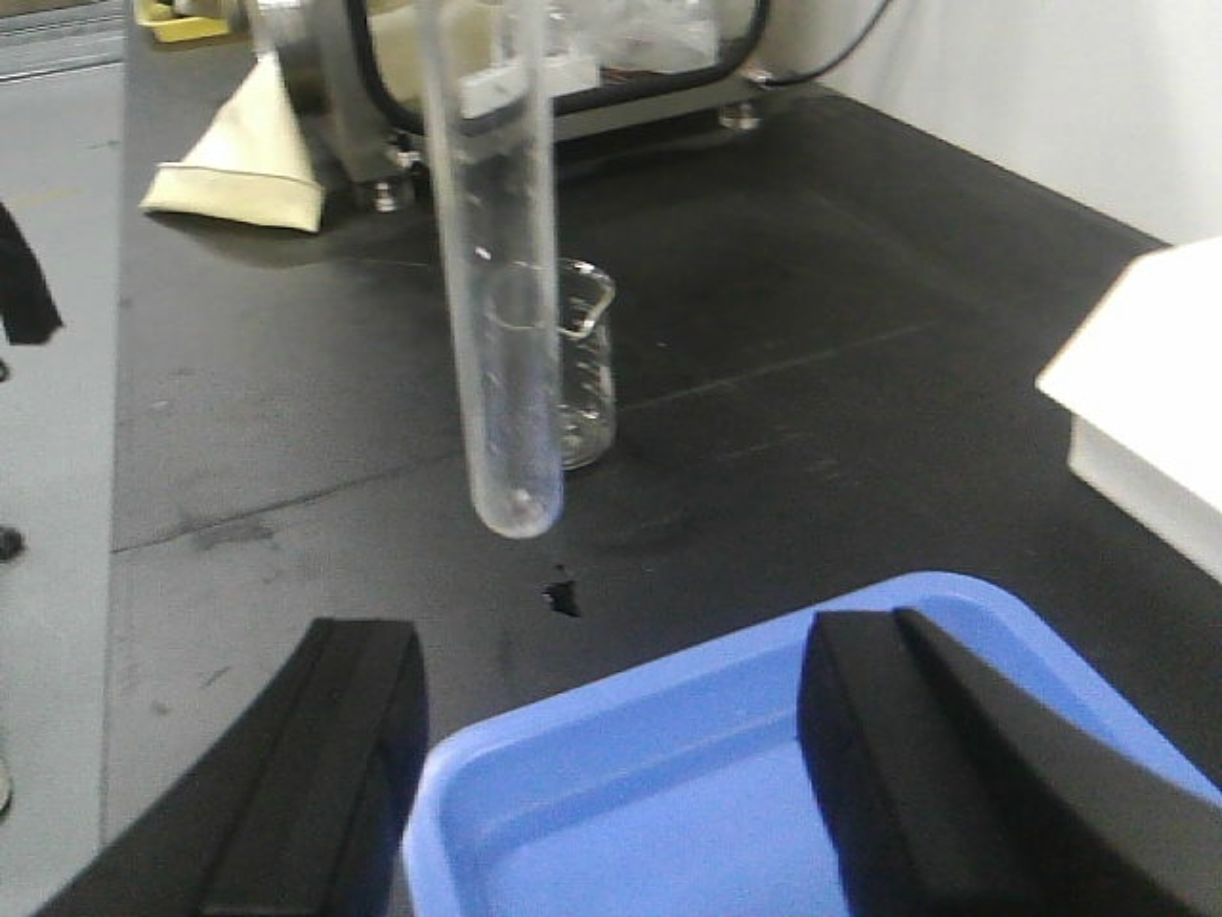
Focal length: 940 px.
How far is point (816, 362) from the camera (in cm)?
63.1
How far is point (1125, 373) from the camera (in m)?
0.47
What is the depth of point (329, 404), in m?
0.59
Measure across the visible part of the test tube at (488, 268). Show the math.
Physical size: about 2.8 cm
Edges: (446, 270), (555, 265)
Apparent size = sqrt((555 - 446)^2 + (270 - 265)^2) = 109 px
